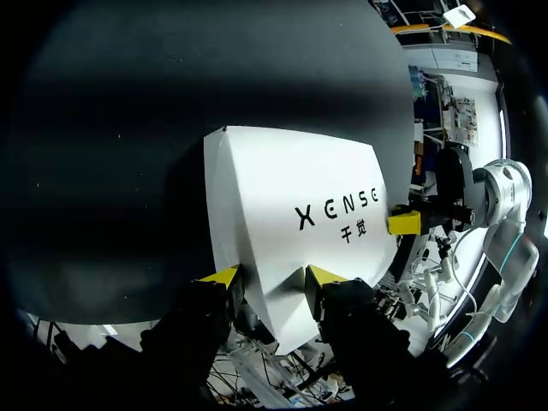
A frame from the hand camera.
Prompt: From where the camera is, is the lid at 291,201 the more distant one compared to the point at 221,314?
Response: Yes

Prompt: The point at 235,346 vs the point at 214,217, which is nearer the lens?
Response: The point at 214,217

Prompt: Of the point at 328,263 and the point at 249,235, which one is farther from the camera?
Response: The point at 328,263

Prompt: From this vantage point, how far off is the point at 328,141? A rough figure will do. Don't use digits.
Response: One hundred forty-five millimetres

Prompt: Along the viewing direction, how far away is the point at 312,234? A rough figure will do. Don't use digits.
Response: One hundred seventeen millimetres

